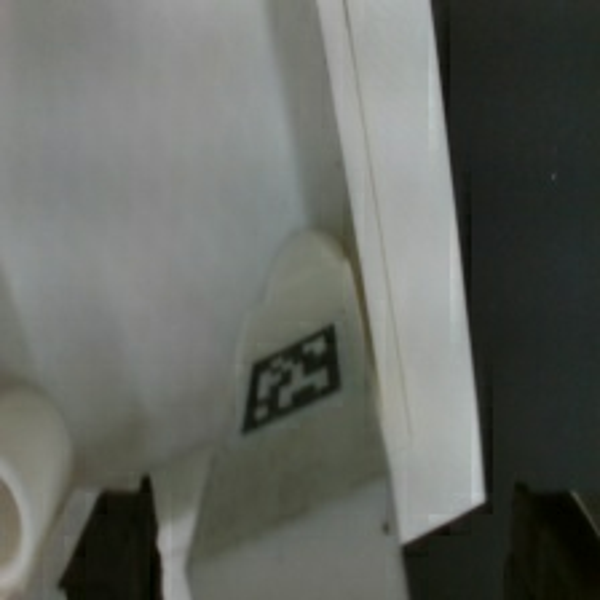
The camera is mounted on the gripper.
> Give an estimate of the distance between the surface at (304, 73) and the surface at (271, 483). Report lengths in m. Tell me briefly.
The surface at (304, 73) and the surface at (271, 483) are 0.091m apart.
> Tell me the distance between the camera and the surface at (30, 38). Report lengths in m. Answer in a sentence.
In camera coordinates, the surface at (30, 38) has a depth of 0.138m.
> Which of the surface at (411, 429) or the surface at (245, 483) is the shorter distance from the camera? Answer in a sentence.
The nearer to the camera, of the surface at (411, 429) and the surface at (245, 483), is the surface at (245, 483).
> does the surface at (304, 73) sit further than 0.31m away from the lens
no
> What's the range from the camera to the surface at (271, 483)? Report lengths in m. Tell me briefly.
The surface at (271, 483) sits 0.072m from the camera.
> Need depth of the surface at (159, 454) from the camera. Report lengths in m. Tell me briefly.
The camera is separated from the surface at (159, 454) by 0.168m.
